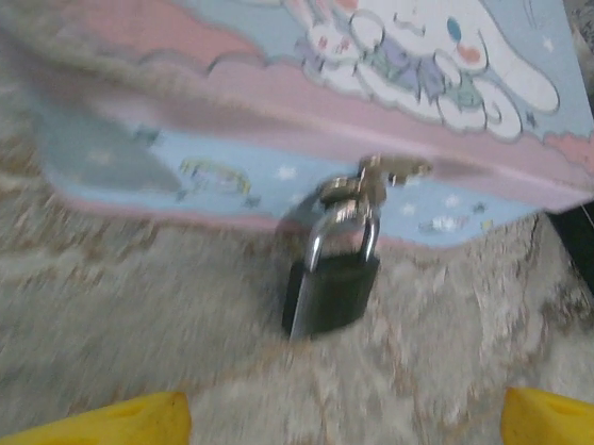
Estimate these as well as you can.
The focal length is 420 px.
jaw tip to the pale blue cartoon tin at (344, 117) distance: 6.6 cm
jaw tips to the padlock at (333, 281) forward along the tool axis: 5.1 cm
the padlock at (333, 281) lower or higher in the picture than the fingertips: higher
